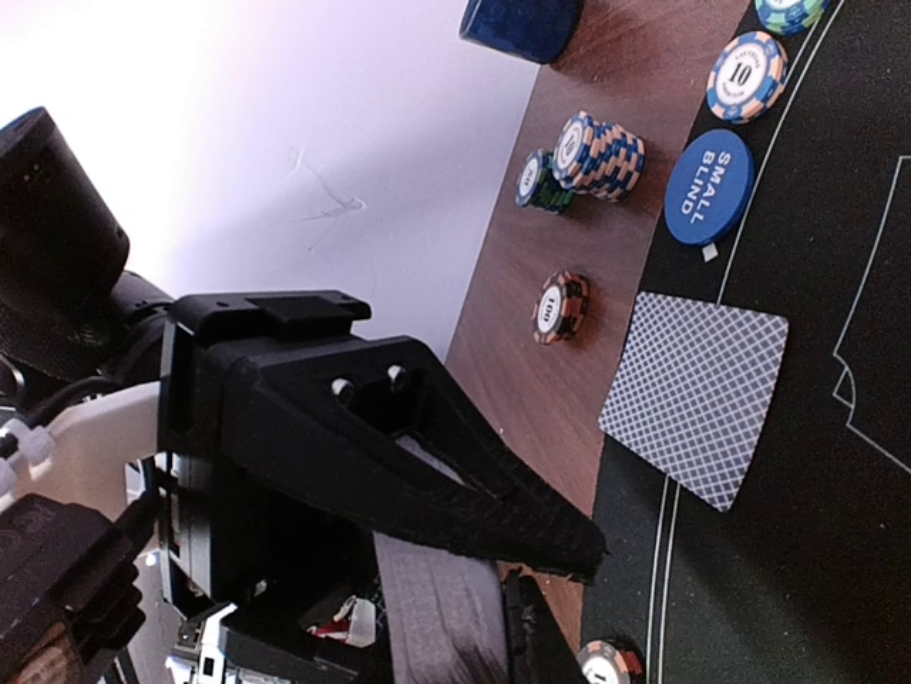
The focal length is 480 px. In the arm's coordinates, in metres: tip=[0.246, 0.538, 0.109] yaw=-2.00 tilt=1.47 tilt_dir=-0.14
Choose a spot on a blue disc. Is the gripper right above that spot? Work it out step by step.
Blue disc: at (713, 177)
Spot straight below the gripper: (743, 595)
Error right in the image ≈ 0.070 m, ignoring height (the point only appears left of the landing spot because of the viewpoint)
Error up in the image ≈ 0.126 m
Image right, in the arm's axes = (cos(yaw), sin(yaw)) = (cos(-2.00), sin(-2.00)) = (-0.416, -0.909)
Image up, in the arm's axes = (-sin(yaw), cos(yaw)) = (0.909, -0.416)
Move = error right × image right + error up × image up = 0.070 × (-0.416, -0.909) + 0.126 × (0.909, -0.416) = (0.085, -0.116) m
New position = tip + move = (0.246, 0.538) + (0.085, -0.116) = (0.331, 0.422) m
Length of the move = √(0.085² + (-0.116)²) = 0.144 m
Lined up (within 0.02 m)? 0.144 ≥ 0.02, so no
